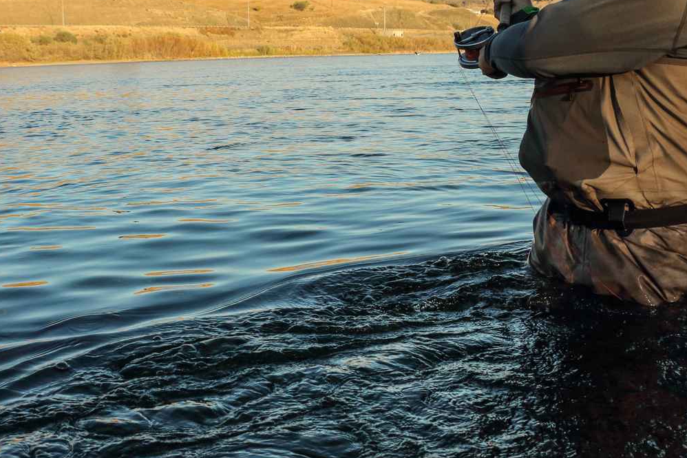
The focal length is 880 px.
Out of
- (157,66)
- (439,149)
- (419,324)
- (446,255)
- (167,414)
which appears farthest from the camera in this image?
(157,66)

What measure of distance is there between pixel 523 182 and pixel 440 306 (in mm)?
6221

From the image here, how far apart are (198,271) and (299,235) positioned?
4.80 ft

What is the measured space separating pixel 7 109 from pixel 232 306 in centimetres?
1956

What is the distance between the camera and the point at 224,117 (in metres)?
20.4

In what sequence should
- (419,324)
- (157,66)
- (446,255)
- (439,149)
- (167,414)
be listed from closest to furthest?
(167,414) → (419,324) → (446,255) → (439,149) → (157,66)

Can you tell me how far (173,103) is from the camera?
24797mm

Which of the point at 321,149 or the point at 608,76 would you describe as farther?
the point at 321,149

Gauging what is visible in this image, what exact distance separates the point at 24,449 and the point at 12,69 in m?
51.7

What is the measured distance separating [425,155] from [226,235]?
6.23 meters

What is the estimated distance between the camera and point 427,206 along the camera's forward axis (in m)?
9.30

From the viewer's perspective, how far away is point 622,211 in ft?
13.0

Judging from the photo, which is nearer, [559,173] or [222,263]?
[559,173]

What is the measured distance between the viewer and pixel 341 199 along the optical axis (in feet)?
32.6

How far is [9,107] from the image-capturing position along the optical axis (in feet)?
77.3

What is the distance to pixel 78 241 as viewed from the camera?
794 cm

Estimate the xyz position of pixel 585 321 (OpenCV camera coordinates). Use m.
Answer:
(1.20, 0.46, 4.41)

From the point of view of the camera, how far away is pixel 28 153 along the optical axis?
14.4 metres

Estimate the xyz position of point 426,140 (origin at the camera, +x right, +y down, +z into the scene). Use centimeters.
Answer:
(148, -159, 1570)

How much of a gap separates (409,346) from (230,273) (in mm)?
2527

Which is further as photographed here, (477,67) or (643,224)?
(477,67)

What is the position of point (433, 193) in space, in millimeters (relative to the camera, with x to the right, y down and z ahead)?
(1038, -417, 10206)

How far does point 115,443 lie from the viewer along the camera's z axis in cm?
336
